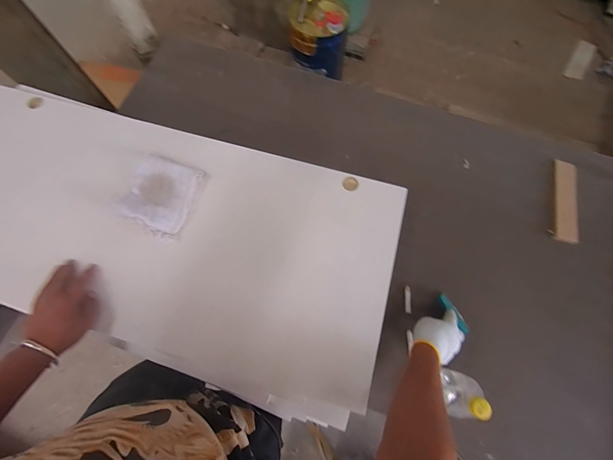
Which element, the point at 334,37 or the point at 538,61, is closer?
the point at 334,37

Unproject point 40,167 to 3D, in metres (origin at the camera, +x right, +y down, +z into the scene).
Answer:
(-0.852, -0.201, 0.961)

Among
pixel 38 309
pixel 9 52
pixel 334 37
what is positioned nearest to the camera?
pixel 38 309

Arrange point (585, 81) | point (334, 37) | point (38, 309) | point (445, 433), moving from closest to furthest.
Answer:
point (445, 433) → point (38, 309) → point (334, 37) → point (585, 81)

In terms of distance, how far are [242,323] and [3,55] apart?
3.085 ft

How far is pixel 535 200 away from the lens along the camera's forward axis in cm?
81.2

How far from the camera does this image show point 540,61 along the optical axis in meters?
1.671

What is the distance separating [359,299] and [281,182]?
0.978 ft

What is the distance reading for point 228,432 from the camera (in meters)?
0.437

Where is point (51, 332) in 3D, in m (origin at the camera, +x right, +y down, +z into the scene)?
(-0.399, 0.160, 0.469)

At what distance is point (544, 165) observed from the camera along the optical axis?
2.723ft

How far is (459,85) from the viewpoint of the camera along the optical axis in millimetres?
1643

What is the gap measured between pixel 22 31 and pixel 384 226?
1.007m

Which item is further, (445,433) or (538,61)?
(538,61)

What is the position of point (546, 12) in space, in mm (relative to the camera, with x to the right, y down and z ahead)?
(1502, -1362, 1880)

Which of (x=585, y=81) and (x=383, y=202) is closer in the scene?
(x=383, y=202)

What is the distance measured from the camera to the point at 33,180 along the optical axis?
0.990 metres

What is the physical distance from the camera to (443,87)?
65.28 inches

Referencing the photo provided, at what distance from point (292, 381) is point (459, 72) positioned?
1804mm

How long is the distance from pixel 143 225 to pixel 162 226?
0.033 m

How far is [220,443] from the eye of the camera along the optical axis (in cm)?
42.1

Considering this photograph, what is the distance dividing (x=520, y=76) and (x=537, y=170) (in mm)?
1099

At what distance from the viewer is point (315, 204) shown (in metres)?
0.655
